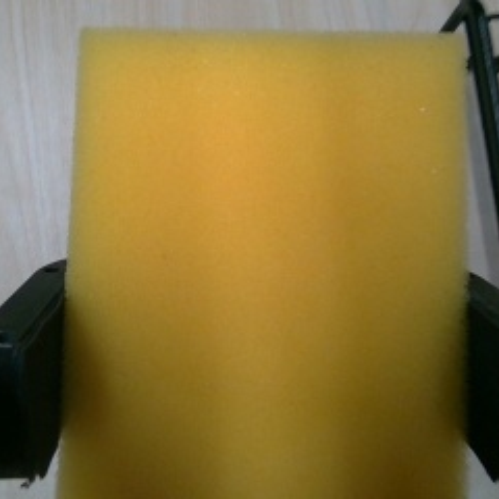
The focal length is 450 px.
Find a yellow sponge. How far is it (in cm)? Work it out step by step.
Location: (269, 275)
Opposite edges: (70, 264), (463, 269)
Size in pixels = √((463 − 70)² + (269 − 264)²) = 393 px
Actual size ≈ 6.7 cm
Distance = focal length × actual size ÷ size in pixels = 450 × 6.7 ÷ 393 = 7.7 cm
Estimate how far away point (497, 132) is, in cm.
13.1
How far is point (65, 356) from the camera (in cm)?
7.7
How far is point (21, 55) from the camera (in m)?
0.183
